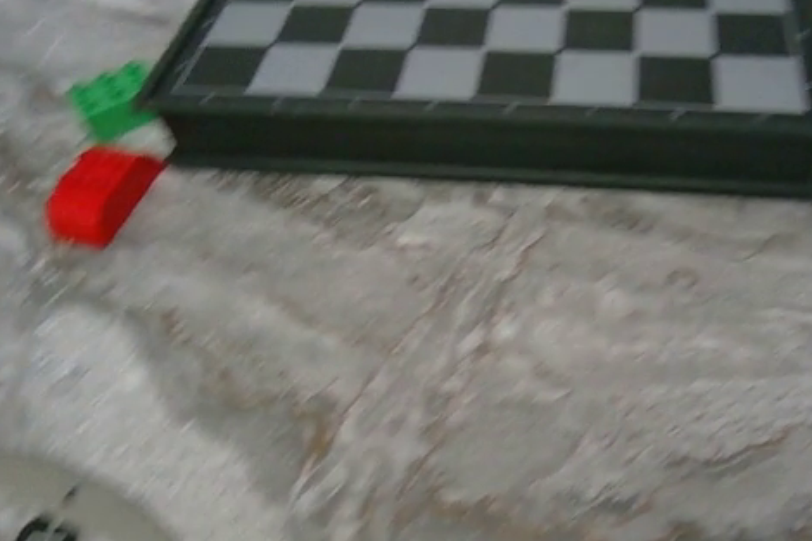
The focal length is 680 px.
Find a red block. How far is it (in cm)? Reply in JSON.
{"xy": [92, 201], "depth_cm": 34.1}
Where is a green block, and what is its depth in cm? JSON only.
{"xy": [99, 101], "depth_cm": 38.7}
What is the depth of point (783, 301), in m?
0.307
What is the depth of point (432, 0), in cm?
38.5
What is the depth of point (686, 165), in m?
0.335
